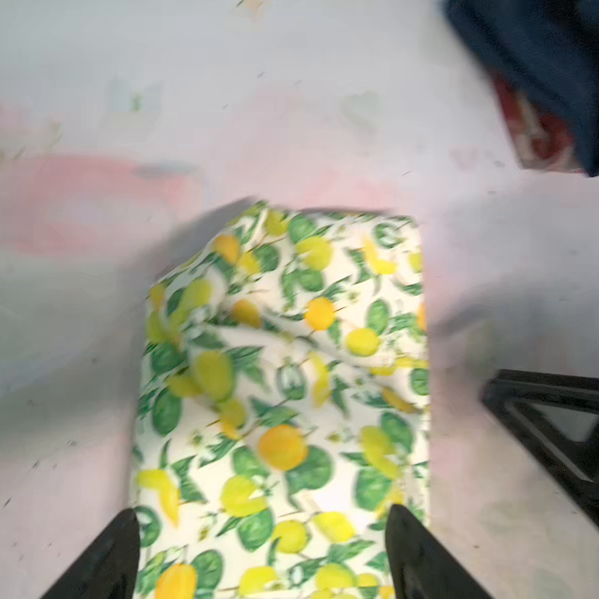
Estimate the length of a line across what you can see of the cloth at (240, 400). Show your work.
Real span ≈ 18.7 cm
Edges: (139, 399), (427, 402)
Span in the image = √((427 - 139)² + (402 - 399)²) = 288 px
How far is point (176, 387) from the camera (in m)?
0.19
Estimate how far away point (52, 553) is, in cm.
19.0
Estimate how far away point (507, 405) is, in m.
0.21
